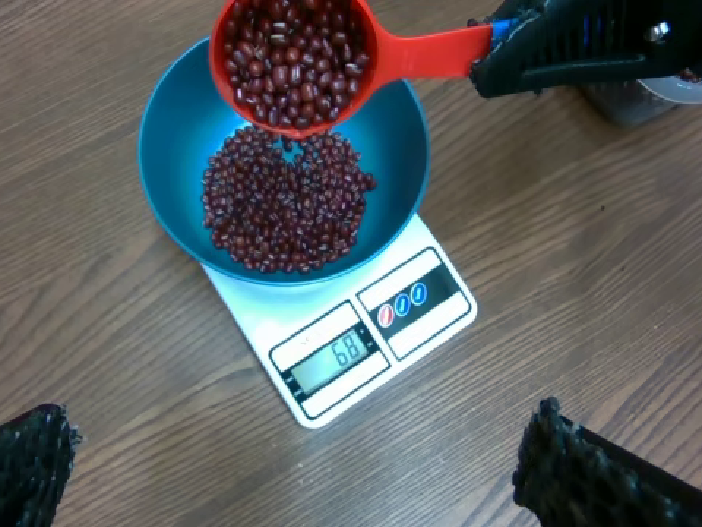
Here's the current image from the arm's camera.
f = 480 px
nearest to tool tip (the scoop near column 438, row 56 vs the blue bowl near column 190, row 119):
The scoop.
the white scale near column 340, row 331 left-right offset from the gripper axis:
Right 25 mm.
the white scale near column 340, row 331 depth along approach from fingertips:
204 mm.
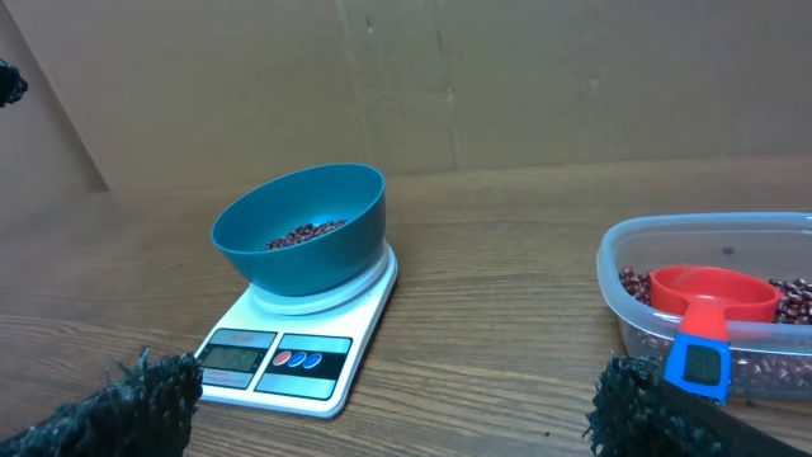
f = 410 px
nearest to tool tip (the red scoop near column 692, row 300 vs the blue bowl near column 327, row 192):
The red scoop.
the white scale near column 283, row 348 left-right offset from the gripper axis:
Left 101 mm.
the white scale near column 283, row 348 depth along approach from fingertips:
200 mm.
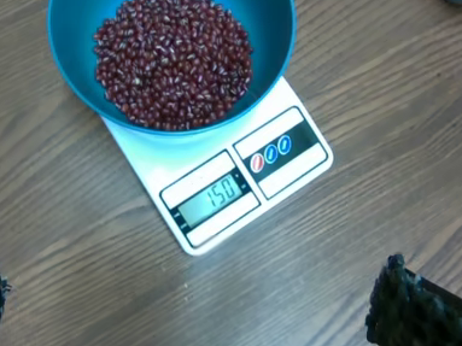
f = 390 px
the white scale near column 218, row 174 left-right offset from the gripper axis:
Right 21 mm.
the white scale near column 218, row 174 depth along approach from fingertips:
211 mm.
